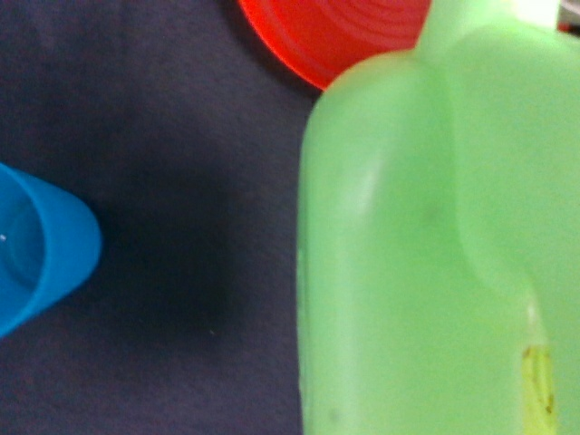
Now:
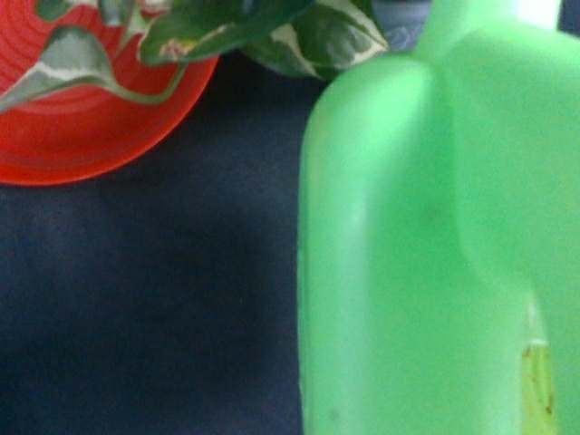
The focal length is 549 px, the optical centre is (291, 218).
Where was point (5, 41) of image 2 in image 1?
out of view
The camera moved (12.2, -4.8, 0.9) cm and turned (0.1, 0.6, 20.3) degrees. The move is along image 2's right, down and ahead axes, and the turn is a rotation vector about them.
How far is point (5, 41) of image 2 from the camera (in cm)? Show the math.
Same point in image 1: out of view, so can't triangulate
Depth by eye ≈ 28.4 cm
